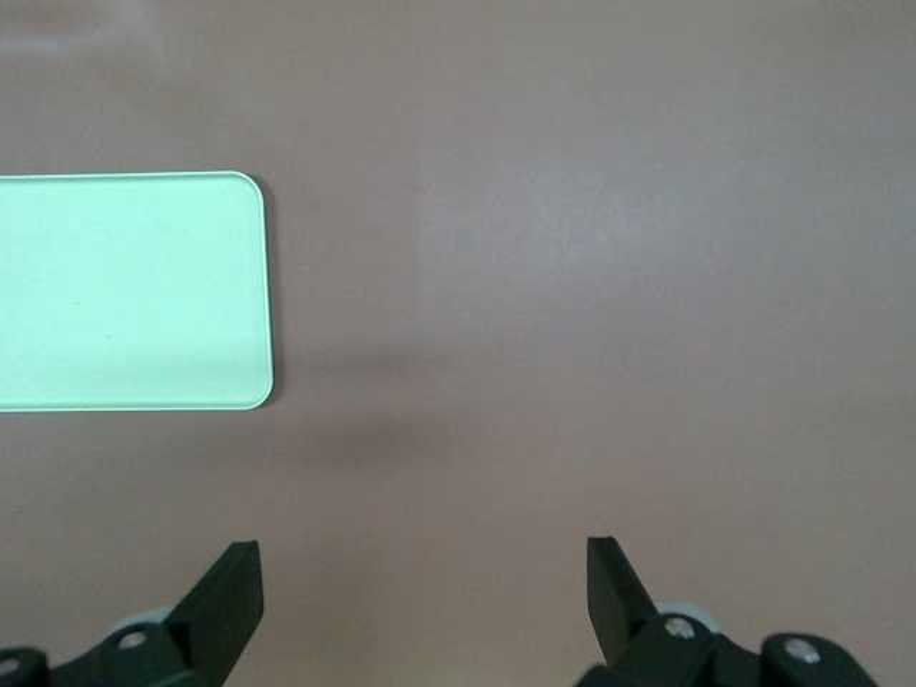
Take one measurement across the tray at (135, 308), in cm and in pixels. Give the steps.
Actual span ~ 26.7 cm
Edges: (135, 175), (135, 410)
Span in pixels = 410 - 175 = 235 px
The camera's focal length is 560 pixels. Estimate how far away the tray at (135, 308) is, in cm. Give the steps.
Distance from the camera = focal length * actual span / span in pixels = 560 * 26.7 / 235 = 63.6 cm
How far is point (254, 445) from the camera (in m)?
0.651
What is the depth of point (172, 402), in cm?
64.2
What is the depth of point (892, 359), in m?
0.615
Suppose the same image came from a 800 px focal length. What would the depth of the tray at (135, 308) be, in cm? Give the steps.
Distance from the camera = focal length * actual span / span in pixels = 800 * 26.7 / 235 = 90.9 cm
